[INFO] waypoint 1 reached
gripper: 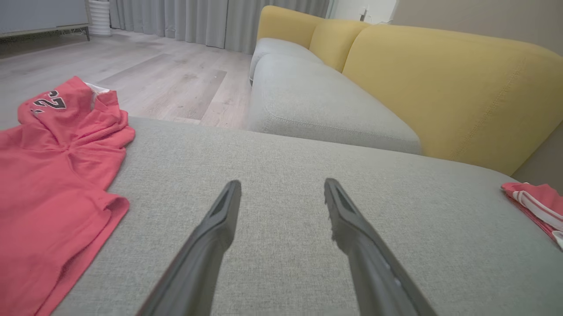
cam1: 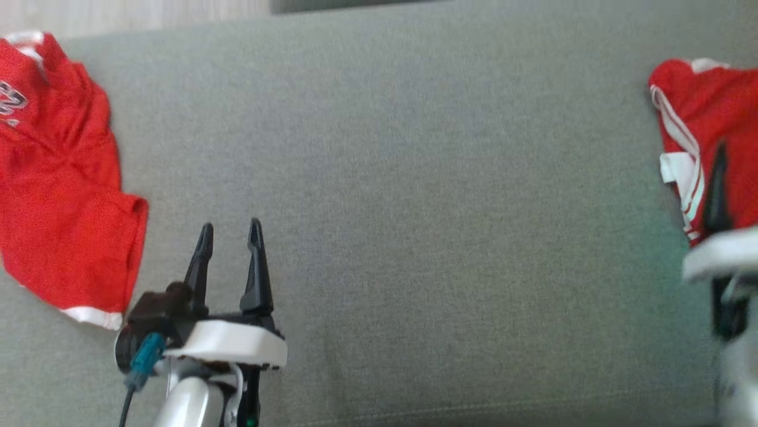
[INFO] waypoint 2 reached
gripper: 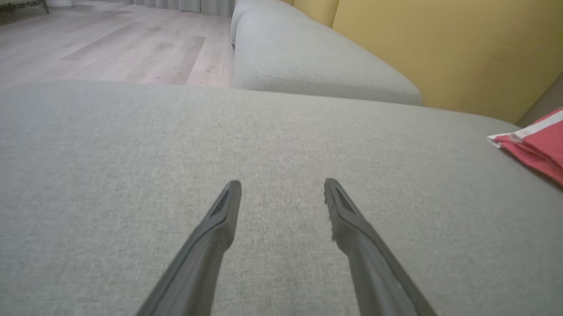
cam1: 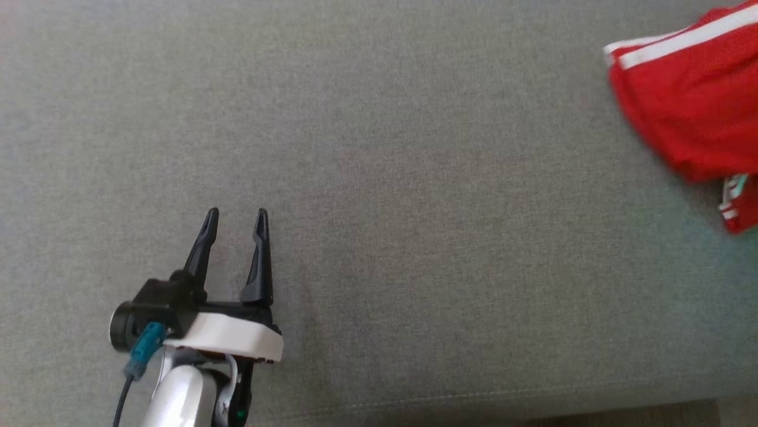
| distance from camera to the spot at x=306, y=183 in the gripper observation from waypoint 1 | 29cm |
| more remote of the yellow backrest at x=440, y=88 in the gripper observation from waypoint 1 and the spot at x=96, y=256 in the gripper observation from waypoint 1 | the yellow backrest at x=440, y=88 in the gripper observation from waypoint 1 |
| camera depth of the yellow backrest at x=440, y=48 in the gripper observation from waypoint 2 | 65cm |
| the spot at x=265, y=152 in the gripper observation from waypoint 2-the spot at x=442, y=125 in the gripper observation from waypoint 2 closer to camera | the spot at x=265, y=152 in the gripper observation from waypoint 2 |
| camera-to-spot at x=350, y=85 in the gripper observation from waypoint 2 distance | 57cm |
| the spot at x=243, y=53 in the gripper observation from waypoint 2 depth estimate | 71cm |
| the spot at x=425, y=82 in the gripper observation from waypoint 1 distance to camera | 78cm |
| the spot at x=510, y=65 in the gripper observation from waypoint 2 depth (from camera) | 52cm |
